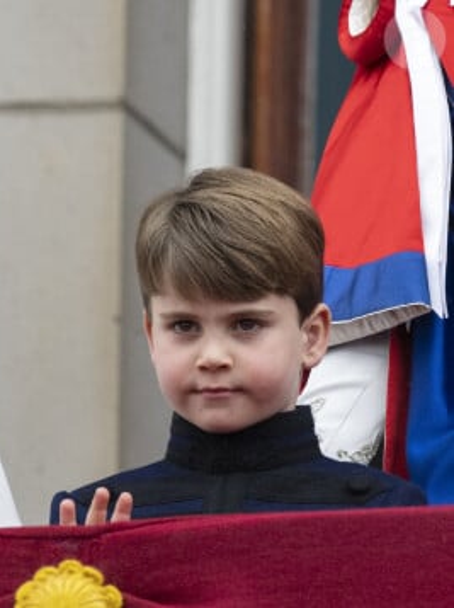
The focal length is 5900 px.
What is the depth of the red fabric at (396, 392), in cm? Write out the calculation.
Edge pixels: (398, 326), (395, 474)
Physical span ≈ 22.6 cm
Span in pixels = √((398 − 395)² + (474 − 326)²) = 148 px
Depth = focal length × physical span / span in pixels = 5900 × 22.6 / 148 = 900.9 cm
